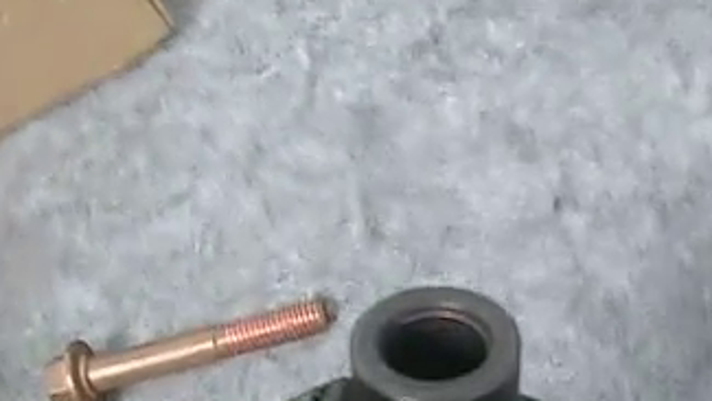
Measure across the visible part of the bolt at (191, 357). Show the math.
Physical size ≈ 6.8 cm
Edges: (47, 382), (308, 337)
Apparent size = √((308 - 47)² + (382 - 337)²) = 265 px
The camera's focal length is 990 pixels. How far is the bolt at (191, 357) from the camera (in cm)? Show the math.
Distance from the camera = focal length × physical size / apparent size = 990 × 6.8 / 265 = 25.4 cm
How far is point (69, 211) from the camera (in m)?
0.302
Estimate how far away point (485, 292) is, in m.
0.267
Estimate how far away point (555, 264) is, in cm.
26.8
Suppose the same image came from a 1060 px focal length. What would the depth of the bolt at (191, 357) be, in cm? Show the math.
Distance from the camera = focal length × physical size / apparent size = 1060 × 6.8 / 265 = 27.2 cm
